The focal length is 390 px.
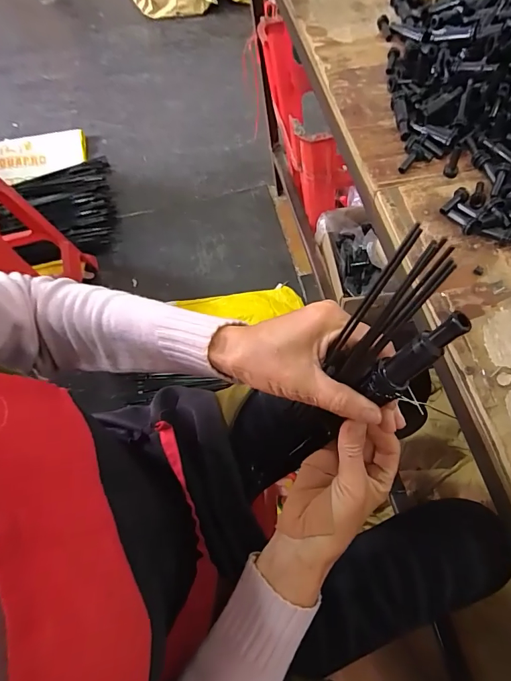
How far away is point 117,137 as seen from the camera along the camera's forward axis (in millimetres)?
1765

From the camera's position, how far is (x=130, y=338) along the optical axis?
347mm

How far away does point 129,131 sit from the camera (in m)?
1.77

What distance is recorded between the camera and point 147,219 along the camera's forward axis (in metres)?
1.58

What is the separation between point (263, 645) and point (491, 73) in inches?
26.08

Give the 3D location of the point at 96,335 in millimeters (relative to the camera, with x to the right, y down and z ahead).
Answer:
(-129, 4, 372)

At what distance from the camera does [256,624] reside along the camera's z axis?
0.27 meters

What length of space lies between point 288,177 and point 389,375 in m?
1.22

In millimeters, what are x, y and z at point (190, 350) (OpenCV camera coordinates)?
(-43, 14, 309)

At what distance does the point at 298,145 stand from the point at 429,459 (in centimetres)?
86.2

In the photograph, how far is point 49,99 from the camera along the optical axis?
1.85m

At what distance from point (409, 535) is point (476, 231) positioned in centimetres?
35.1

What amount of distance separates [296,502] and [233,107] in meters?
1.79

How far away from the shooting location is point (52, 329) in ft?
1.26

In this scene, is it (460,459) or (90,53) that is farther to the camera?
(90,53)

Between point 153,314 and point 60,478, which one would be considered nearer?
point 60,478

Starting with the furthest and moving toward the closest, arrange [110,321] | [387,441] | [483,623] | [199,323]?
1. [483,623]
2. [110,321]
3. [199,323]
4. [387,441]

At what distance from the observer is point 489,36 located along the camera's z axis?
499mm

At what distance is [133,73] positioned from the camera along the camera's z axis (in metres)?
1.91

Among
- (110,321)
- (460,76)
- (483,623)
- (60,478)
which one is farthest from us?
(483,623)

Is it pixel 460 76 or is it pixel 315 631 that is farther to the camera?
pixel 460 76

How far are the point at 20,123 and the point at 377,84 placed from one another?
1660 mm

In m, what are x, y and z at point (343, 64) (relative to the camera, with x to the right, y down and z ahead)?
(0.142, -0.392, 0.614)
